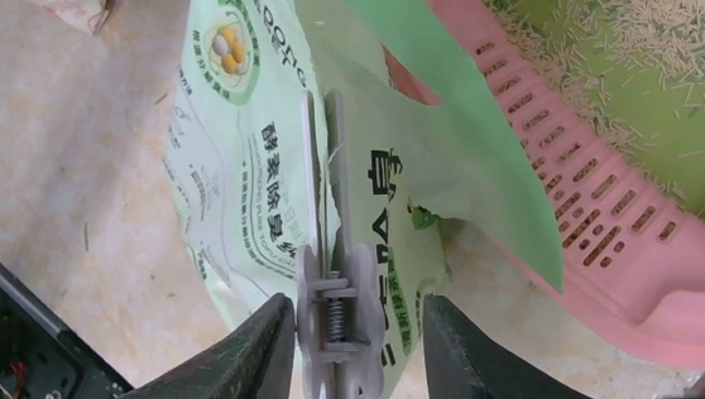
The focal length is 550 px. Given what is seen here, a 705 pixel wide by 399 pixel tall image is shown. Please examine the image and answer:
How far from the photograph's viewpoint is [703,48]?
0.331 meters

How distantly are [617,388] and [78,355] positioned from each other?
45.6 cm

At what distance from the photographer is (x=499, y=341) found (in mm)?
366

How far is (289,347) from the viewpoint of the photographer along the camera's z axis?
12.8 centimetres

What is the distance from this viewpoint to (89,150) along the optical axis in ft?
1.724

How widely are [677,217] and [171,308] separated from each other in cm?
39.1

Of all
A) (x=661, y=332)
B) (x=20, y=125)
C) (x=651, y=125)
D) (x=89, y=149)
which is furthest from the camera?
(x=20, y=125)

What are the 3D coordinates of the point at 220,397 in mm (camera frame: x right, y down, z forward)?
(-19, 29, 80)

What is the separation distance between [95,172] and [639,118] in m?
0.459

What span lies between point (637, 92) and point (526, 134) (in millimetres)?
115

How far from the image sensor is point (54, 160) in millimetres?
542

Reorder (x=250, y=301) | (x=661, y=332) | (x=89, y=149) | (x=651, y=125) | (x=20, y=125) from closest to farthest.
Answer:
(x=661, y=332) → (x=250, y=301) → (x=651, y=125) → (x=89, y=149) → (x=20, y=125)

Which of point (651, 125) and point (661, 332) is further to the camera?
point (651, 125)

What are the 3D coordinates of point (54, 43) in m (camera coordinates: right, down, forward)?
(-0.292, -0.153, 0.555)

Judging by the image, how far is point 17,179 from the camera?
560mm

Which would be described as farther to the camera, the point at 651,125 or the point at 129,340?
the point at 129,340

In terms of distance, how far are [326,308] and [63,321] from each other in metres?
0.466

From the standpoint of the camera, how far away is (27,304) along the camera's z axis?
0.537m

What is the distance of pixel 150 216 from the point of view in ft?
1.610

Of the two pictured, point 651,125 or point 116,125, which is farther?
point 116,125

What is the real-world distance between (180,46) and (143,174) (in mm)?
118

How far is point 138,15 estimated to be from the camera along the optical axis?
0.516 m

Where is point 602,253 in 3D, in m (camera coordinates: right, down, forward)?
(0.122, 0.026, 0.261)
